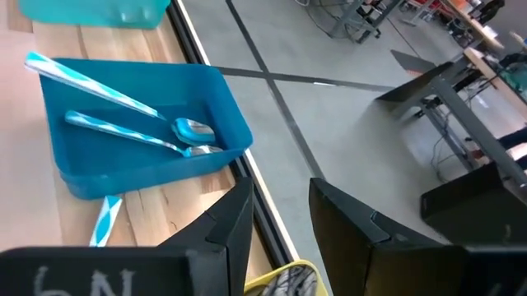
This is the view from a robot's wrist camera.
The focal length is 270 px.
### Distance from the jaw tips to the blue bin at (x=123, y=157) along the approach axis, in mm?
around 174 mm

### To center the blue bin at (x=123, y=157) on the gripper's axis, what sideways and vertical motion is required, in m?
left by 0.162 m, down by 0.060 m

